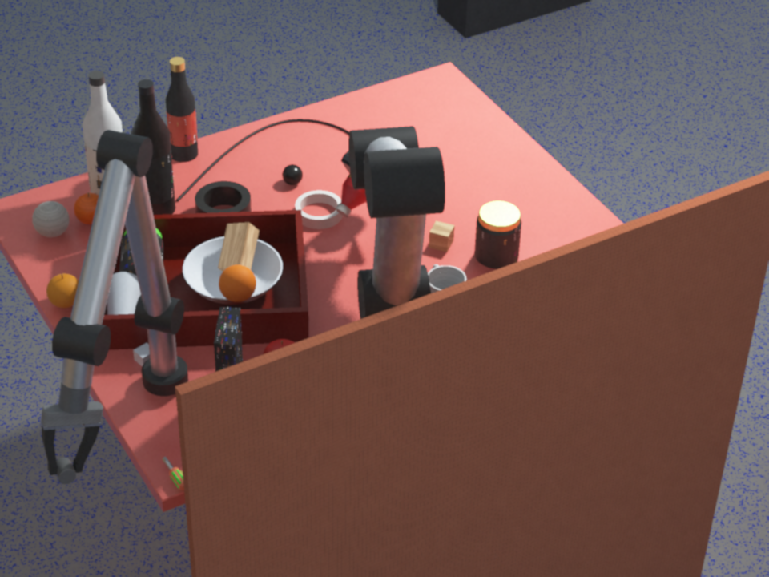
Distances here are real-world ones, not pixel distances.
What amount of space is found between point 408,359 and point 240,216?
0.725 metres

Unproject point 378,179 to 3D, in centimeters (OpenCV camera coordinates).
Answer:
(-1.0, -17.4, 269.3)

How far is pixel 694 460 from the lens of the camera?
3.305 metres

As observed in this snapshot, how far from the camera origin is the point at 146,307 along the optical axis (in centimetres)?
288.0

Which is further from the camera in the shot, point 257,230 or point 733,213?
point 257,230

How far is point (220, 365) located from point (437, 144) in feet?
3.004

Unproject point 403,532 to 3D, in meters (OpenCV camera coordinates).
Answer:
(0.033, 0.426, 2.949)

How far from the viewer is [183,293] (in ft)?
10.532

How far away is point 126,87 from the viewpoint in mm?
5284

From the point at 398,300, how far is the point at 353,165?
0.297 m

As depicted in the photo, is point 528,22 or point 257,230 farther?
point 528,22

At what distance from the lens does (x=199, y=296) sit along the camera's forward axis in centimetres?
320.6

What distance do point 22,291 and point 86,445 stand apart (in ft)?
6.531

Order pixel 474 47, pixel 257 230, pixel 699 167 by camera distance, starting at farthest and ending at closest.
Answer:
pixel 474 47, pixel 699 167, pixel 257 230

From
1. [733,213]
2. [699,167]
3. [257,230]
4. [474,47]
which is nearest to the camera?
[733,213]

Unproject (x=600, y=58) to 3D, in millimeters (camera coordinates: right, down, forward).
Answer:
(698, -744, 5461)

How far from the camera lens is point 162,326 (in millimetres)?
2897

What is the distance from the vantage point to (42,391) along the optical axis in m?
4.250

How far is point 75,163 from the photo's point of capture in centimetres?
497.8

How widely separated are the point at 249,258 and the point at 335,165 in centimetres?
40.7

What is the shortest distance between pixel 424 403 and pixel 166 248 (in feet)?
2.572

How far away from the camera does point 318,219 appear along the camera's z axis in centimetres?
335.6

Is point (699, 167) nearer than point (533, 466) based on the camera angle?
No
